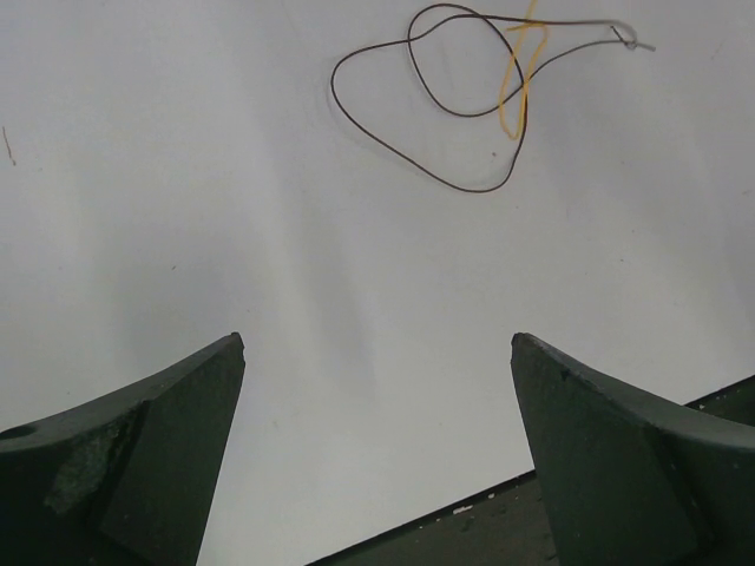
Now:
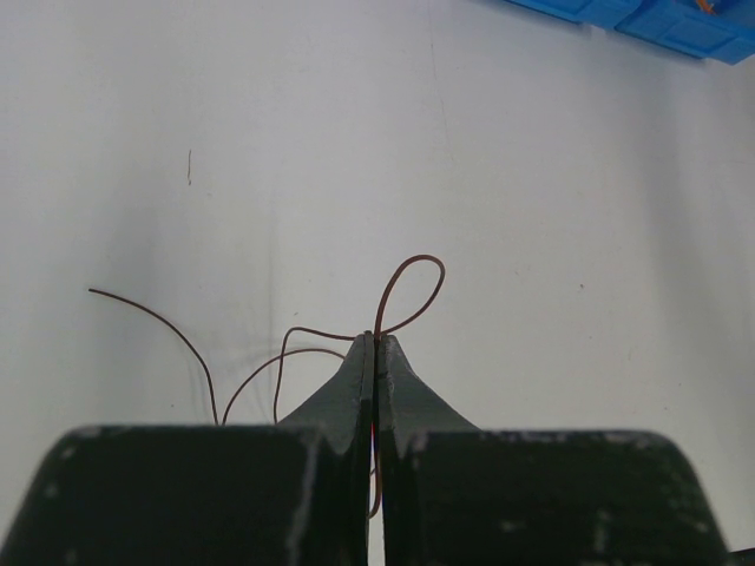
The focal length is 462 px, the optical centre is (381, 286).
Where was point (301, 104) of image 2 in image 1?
[115, 43]
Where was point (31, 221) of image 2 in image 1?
out of view
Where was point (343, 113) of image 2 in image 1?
[168, 40]
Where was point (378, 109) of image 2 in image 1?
[206, 23]
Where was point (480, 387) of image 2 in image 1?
[402, 291]
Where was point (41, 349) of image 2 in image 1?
out of view
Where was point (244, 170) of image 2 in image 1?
[73, 133]
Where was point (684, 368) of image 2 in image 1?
[637, 213]
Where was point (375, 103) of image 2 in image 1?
[201, 17]
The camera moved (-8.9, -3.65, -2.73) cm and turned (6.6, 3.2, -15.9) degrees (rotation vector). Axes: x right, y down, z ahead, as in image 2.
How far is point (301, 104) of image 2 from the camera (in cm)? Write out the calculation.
In image 1: (115, 43)
Lens distortion: small
Without the rotation = (115, 43) rotated by (-6.6, -3.2, 15.9) degrees = (166, 37)
Parallax in x = 166 - 301 = -135 px
Pixels from centre = 166 - 381 = -215 px
Depth = (focal length * move right - pixels from centre * move ahead) / parallax = (462 * (-8.9) - (-215) * (-2.73)) / (-135) = (-4111.8 - 586.95) / (-135) = -4698.75 / (-135) = 34.8 cm
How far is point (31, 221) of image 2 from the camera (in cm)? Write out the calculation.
In image 1: out of view, so can't triangulate
Estimated depth ~ 27.6 cm
